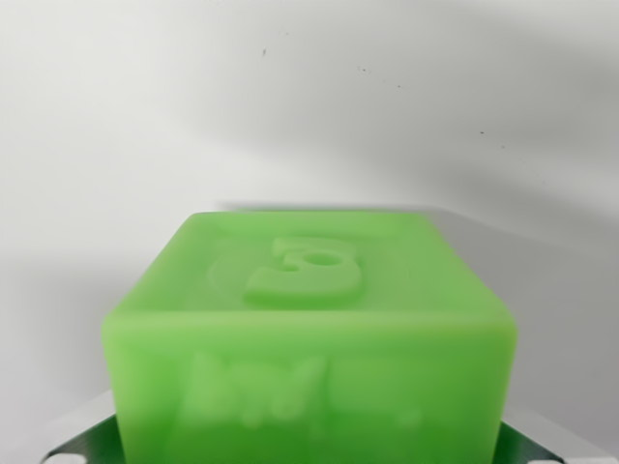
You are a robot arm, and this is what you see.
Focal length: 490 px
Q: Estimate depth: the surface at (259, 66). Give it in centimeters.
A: Estimated at 11.2 centimeters.
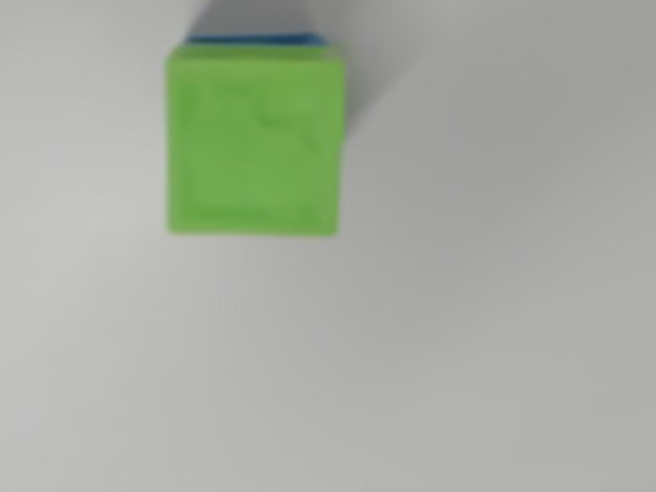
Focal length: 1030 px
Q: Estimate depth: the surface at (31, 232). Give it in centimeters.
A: Estimated at 42.3 centimeters.
